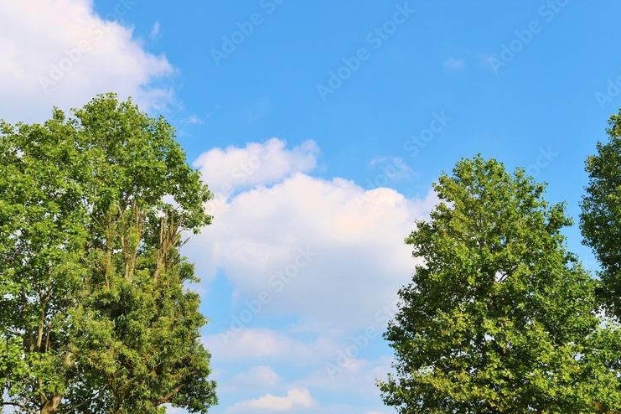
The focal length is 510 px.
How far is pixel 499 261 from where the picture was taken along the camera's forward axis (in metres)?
24.8

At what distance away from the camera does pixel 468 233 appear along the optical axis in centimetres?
2620

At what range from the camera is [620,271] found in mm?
27609

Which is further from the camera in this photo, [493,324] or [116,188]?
[116,188]

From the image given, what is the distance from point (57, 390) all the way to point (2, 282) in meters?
5.82

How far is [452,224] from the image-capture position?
86.2 ft

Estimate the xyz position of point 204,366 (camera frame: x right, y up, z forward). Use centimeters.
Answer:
(-634, -955, 3080)

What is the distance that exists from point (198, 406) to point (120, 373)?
8038 mm

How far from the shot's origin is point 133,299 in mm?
26326

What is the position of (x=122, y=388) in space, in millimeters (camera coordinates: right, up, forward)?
(-9491, -9144, 25957)

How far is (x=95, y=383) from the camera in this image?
26.4 metres

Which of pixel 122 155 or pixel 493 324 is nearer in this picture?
pixel 493 324

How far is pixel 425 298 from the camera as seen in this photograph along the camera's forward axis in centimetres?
2692

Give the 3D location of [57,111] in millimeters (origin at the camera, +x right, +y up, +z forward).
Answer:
(-15021, 5660, 29722)

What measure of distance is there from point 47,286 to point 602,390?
27.0 meters

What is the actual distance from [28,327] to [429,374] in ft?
65.7

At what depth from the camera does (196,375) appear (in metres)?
31.6

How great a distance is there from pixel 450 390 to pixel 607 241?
558 inches

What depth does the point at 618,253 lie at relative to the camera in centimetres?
2952

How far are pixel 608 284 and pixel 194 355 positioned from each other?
2425 centimetres

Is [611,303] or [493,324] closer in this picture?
[493,324]
